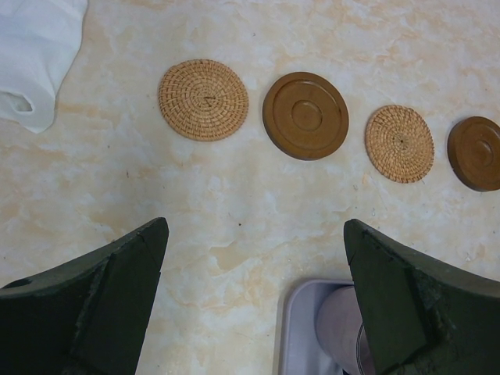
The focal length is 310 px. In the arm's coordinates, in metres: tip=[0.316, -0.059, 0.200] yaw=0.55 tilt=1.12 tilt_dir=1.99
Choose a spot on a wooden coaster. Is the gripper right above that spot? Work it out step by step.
Wooden coaster: pixel (305, 109)
Where the gripper would land: (214, 244)
Gap right in the picture ≈ 0.102 m
Gap up in the picture ≈ 0.161 m
Picture right, in the arm's axes = (cos(yaw), sin(yaw)) = (cos(0.55), sin(0.55)) = (0.853, 0.523)
Picture up, in the arm's axes = (-sin(yaw), cos(yaw)) = (-0.523, 0.853)
Move = gap right · picture right + gap up · picture up = 0.102 · (0.853, 0.523) + 0.161 · (-0.523, 0.853) = (0.003, 0.191) m
Goal = tip + move = (0.316, -0.059) + (0.003, 0.191) = (0.319, 0.132) m
Distance to move = √(0.003² + 0.191²) = 0.191 m
Lined up (within 0.02 m)? 0.191 ≥ 0.02, so no
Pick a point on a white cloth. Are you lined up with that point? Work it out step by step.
White cloth: pixel (41, 30)
Where the gripper would land: (214, 244)
Gap right in the picture ≈ -0.180 m
Gap up in the picture ≈ 0.203 m
Picture right, in the arm's axes = (cos(yaw), sin(yaw)) = (cos(0.55), sin(0.55)) = (0.853, 0.523)
Picture up, in the arm's axes = (-sin(yaw), cos(yaw)) = (-0.523, 0.853)
Move = gap right · picture right + gap up · picture up = -0.180 · (0.853, 0.523) + 0.203 · (-0.523, 0.853) = (-0.260, 0.079) m
Goal = tip + move = (0.316, -0.059) + (-0.260, 0.079) = (0.056, 0.020) m
Distance to move = √((-0.260)² + 0.079²) = 0.272 m
Lined up (within 0.02 m)? 0.272 ≥ 0.02, so no
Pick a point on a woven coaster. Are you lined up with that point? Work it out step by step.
Woven coaster: pixel (201, 95)
Where the gripper would land: (214, 244)
Gap right in the picture ≈ -0.021 m
Gap up in the picture ≈ 0.162 m
Picture right, in the arm's axes = (cos(yaw), sin(yaw)) = (cos(0.55), sin(0.55)) = (0.853, 0.523)
Picture up, in the arm's axes = (-sin(yaw), cos(yaw)) = (-0.523, 0.853)
Move = gap right · picture right + gap up · picture up = -0.021 · (0.853, 0.523) + 0.162 · (-0.523, 0.853) = (-0.103, 0.127) m
Goal = tip + move = (0.316, -0.059) + (-0.103, 0.127) = (0.213, 0.068) m
Distance to move = √((-0.103)² + 0.127²) = 0.164 m
Lined up (within 0.02 m)? 0.164 ≥ 0.02, so no
